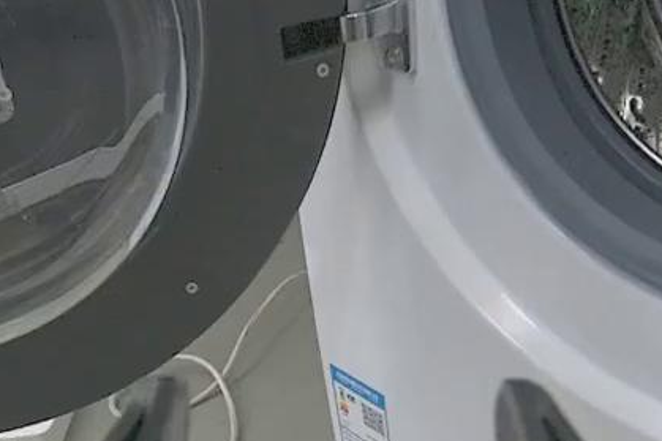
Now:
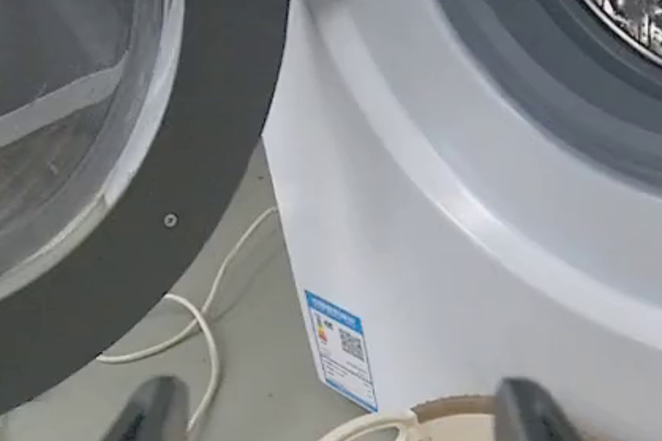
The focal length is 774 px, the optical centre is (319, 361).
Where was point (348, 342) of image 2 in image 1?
[370, 416]
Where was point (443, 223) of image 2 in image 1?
[472, 315]
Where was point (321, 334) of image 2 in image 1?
[343, 407]
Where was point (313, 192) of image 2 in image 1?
[346, 274]
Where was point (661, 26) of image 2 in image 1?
out of view
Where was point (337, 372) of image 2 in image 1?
out of view
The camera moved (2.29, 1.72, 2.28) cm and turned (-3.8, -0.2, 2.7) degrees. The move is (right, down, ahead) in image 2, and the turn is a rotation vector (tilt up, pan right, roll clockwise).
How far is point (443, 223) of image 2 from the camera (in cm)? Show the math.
In image 1: (472, 315)
Lens distortion: small
With the camera's turn undone = (472, 315) rotated by (3.8, 0.2, -2.7) degrees = (472, 256)
Parallax in y = 256 - 223 = 33 px
Pixels from centre = 256 - 361 = -105 px
Depth = (focal length × move down - pixels from centre × move ahead) / parallax = (774 × 1.72 - (-105) × 2.28) / 33 = (1331.28 - (-239.4)) / 33 = 1570.68 / 33 = 47.6 cm
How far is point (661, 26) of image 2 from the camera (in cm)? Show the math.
In image 1: out of view, so can't triangulate
Estimated depth ≈ 64.4 cm
